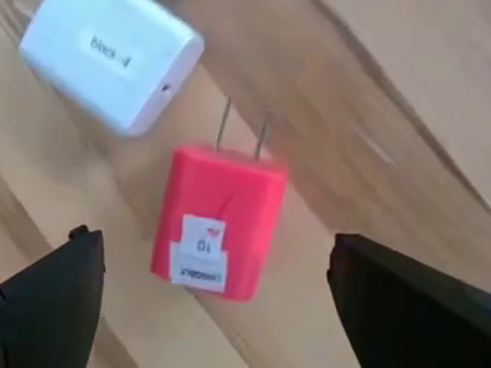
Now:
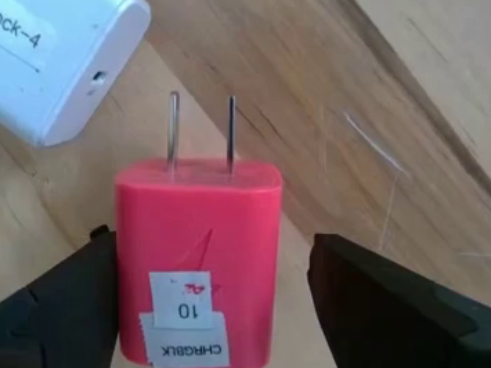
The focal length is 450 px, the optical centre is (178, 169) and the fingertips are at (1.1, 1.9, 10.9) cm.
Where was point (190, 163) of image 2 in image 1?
[228, 151]
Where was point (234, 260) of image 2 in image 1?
[245, 218]
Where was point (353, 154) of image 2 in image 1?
[356, 152]
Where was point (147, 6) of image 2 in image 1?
[202, 39]
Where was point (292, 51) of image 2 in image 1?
[311, 76]
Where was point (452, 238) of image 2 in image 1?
[433, 218]
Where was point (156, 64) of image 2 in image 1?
[209, 83]
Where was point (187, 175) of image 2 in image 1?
[225, 155]
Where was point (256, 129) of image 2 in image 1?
[282, 133]
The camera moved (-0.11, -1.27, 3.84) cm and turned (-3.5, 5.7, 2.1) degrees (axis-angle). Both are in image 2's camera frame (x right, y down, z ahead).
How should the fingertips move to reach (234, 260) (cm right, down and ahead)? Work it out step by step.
Same point in image 1: (245, 218)
Lens distortion: small
With the camera's turn undone = (245, 218) rotated by (3.5, -5.7, -2.1) degrees = (201, 188)
Shift in y = 188 - 260 = -72 px
Pixels from centre = 188 - 169 = 19 px
Depth = (focal length * move down - pixels from centre * move ahead) / shift = (450 * (-1.27) - 19 * 3.84) / (-72) = (-571.5 - 72.96) / (-72) = -644.46 / (-72) = 9.0 cm
Right of the camera = (x - centre x) * depth / focal length = (234 - 178) * 9.0 / 450 = 1.1 cm
Down from the camera = (y - centre y) * depth / focal length = (260 - 169) * 9.0 / 450 = 1.8 cm
Offset = (right, down, depth) - fingertips = (1.1, 1.8, 9.0) - (1.1, 1.9, 10.9) = (0.0, -0.1, -1.9) cm
Between the fingers? yes
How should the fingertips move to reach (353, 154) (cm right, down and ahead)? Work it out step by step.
Same point in image 1: (356, 152)
Lens distortion: small
With the camera's turn undone = (356, 152) rotated by (3.5, -5.7, -2.1) degrees = (305, 120)
Shift in x = 305 - 353 = -48 px
Pixels from centre = 305 - 178 = 127 px
Depth = (focal length * move right - pixels from centre * move ahead) / shift = (450 * (-0.11) - 127 * 3.84) / (-48) = (-49.5 - 487.68) / (-48) = -537.18 / (-48) = 11.2 cm
Right of the camera = (x - centre x) * depth / focal length = (353 - 178) * 11.2 / 450 = 4.4 cm
Down from the camera = (y - centre y) * depth / focal length = (154 - 169) * 11.2 / 450 = -0.4 cm
Offset = (right, down, depth) - fingertips = (4.4, -0.4, 11.2) - (1.1, 1.9, 10.9) = (3.3, -2.3, 0.3) cm
Between the fingers? no
